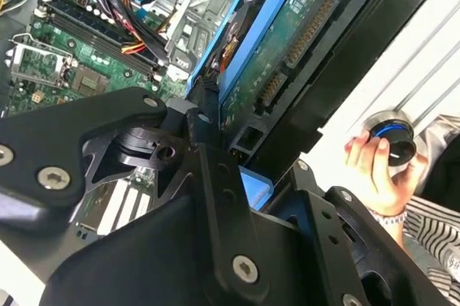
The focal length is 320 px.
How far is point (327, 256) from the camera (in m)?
0.076
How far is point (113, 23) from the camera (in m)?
0.371
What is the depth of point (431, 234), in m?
0.677
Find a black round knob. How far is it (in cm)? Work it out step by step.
Location: (397, 131)
Edges: (383, 121), (410, 159)
Apparent size = √((410 - 383)² + (159 - 121)²) = 47 px
Actual size ≈ 6.1 cm
Depth = focal length × actual size / apparent size = 320 × 6.1 / 47 = 41.5 cm
